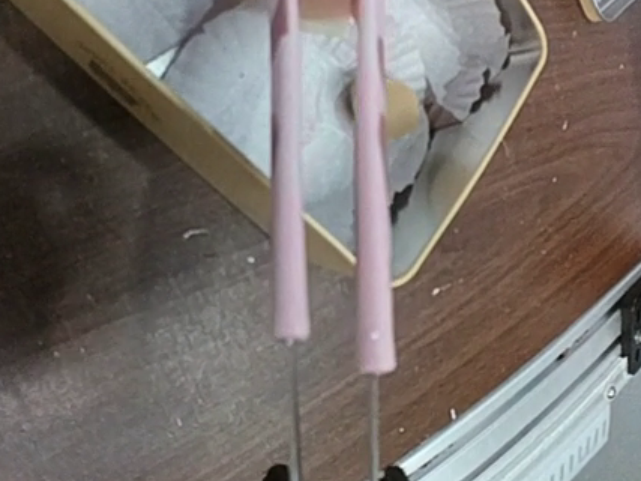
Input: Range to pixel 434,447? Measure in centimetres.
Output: 23.3 cm
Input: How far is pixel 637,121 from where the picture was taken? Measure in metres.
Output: 0.300 m
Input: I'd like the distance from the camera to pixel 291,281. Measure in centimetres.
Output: 7.7 cm
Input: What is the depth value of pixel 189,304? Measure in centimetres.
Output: 16.4 cm
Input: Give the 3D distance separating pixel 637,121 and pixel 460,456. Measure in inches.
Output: 10.0 in
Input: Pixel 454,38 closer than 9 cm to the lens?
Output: No
